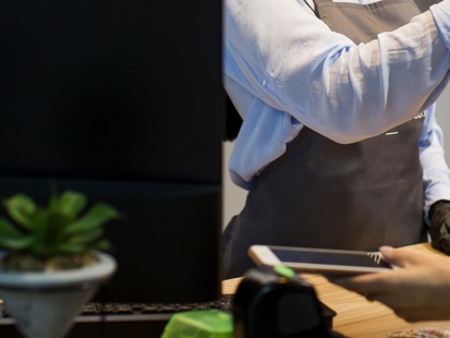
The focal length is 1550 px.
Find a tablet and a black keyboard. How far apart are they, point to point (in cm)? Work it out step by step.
Tablet: pixel (319, 260), depth ≈ 181.5 cm
Black keyboard: pixel (154, 308), depth ≈ 192.7 cm
Offset in the image plane ≈ 21.7 cm
Depth offset = 192.7 - 181.5 = 11.2 cm
Distance = √(offset in the image plane² + depth offset²) = √(21.7² + 11.2²) = 24.4 cm
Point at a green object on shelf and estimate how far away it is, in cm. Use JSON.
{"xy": [197, 334], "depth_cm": 180.1}
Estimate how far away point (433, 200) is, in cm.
258.3
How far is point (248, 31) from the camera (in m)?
2.284
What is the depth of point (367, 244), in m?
2.495
